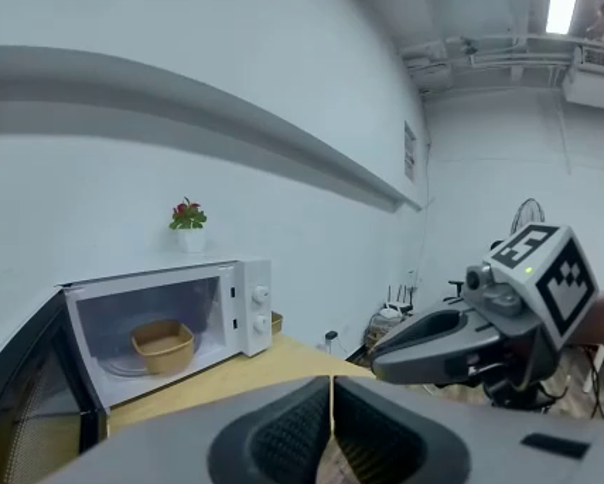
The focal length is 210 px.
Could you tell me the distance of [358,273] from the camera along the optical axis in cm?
156.6

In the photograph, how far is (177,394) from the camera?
0.349 metres

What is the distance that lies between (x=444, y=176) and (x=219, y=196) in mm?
2591

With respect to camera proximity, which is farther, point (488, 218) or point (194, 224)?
point (488, 218)

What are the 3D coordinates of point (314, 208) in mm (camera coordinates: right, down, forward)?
(68, -184, 1170)

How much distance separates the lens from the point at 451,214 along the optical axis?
85.80 inches

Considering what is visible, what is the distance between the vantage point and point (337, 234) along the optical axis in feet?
4.387

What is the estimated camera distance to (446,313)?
167 millimetres

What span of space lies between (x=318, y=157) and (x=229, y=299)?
925 mm

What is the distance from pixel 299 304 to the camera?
110.9cm

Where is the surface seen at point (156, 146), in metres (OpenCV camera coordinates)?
(-0.460, -0.306, 0.596)

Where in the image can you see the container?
[161, 346]

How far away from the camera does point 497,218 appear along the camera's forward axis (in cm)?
181.7

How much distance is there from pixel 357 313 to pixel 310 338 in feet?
1.835

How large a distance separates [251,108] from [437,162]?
2526 mm

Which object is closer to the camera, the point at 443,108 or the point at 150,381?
the point at 150,381

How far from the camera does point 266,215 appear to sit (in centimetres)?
93.6

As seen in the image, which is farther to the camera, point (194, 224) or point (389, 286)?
point (389, 286)
